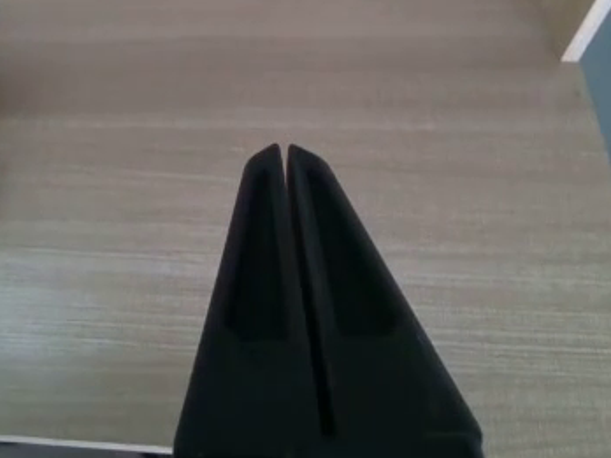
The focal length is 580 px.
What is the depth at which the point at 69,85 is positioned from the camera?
501 millimetres

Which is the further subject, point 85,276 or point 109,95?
point 109,95

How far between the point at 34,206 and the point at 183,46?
0.674 ft

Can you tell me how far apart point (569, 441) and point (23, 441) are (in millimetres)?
349

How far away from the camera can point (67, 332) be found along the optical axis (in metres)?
0.395

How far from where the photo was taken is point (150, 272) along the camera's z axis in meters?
0.420

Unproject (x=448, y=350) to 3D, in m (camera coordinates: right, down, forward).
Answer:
(0.095, 0.082, 0.412)

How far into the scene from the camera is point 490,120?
1.646 feet

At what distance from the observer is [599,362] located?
418 mm

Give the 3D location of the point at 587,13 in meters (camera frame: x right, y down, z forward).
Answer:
(0.226, -0.176, 0.486)

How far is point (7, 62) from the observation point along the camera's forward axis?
1.683 feet

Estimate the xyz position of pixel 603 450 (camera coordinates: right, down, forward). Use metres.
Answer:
(0.183, 0.137, 0.391)

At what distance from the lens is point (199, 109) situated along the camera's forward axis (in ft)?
1.617

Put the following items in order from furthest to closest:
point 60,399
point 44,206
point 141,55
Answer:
point 141,55 > point 44,206 > point 60,399

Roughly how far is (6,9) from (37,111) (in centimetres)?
15.0

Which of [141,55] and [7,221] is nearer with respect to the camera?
[7,221]

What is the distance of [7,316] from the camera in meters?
0.398

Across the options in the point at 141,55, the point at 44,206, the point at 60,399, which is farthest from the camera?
the point at 141,55

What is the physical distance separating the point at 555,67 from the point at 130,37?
0.391 metres

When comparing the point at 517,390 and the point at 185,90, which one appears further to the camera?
the point at 185,90

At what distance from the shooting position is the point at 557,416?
1.308 ft

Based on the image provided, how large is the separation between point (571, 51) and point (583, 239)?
0.178 m

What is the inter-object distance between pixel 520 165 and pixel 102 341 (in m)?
0.350
